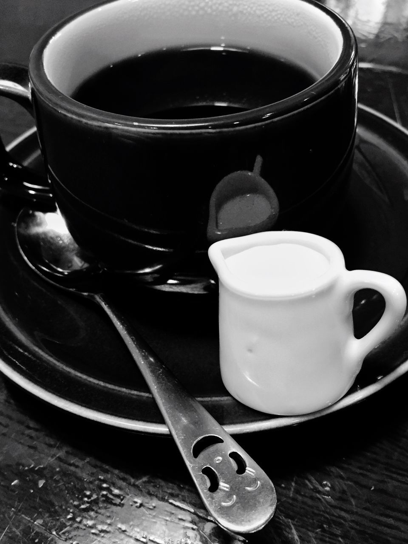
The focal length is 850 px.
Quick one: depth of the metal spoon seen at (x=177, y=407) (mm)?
Roughly 209 mm
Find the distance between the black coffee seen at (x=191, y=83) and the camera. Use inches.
Roughly 11.3 in
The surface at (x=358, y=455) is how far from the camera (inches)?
Roughly 8.4 in
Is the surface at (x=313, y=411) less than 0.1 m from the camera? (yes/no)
No
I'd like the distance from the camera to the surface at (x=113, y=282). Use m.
Roughly 0.251 m
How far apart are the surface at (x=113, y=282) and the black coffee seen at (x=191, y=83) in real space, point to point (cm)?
Roughly 7.8 cm
